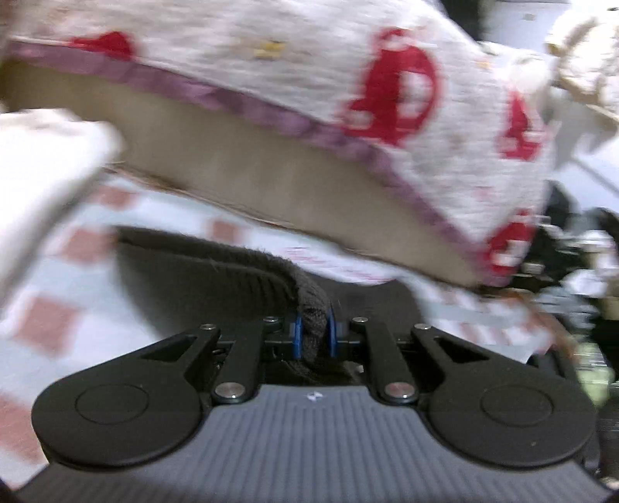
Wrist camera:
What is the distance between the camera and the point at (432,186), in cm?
61.1 cm.
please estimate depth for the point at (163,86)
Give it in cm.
39.1 cm.
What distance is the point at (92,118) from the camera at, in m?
0.398 m.
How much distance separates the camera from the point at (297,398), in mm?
60 mm.
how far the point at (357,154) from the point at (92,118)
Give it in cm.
52.4 cm.
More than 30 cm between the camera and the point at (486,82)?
Yes.
